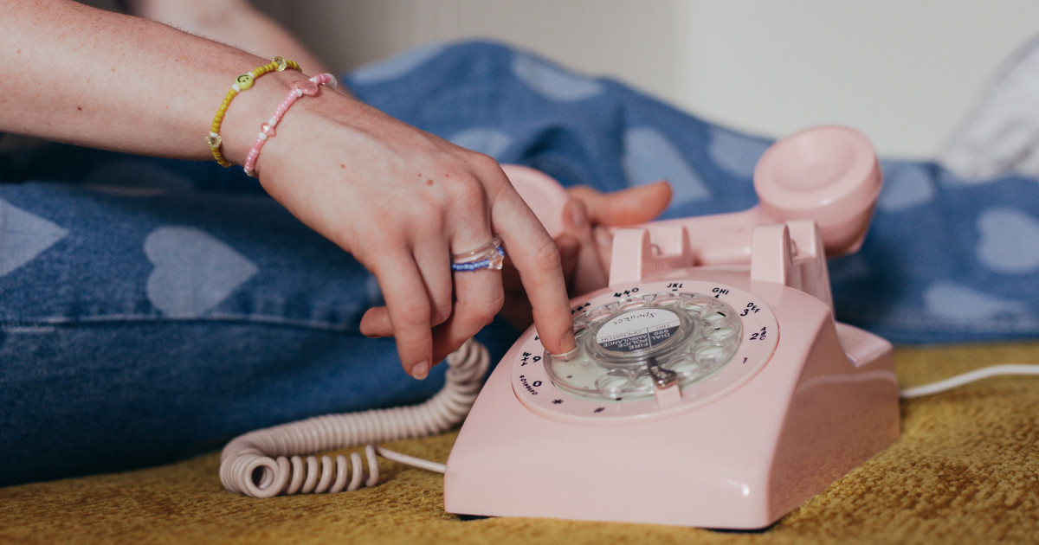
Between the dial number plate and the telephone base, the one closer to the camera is the telephone base.
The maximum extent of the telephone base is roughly 7.7 inches.
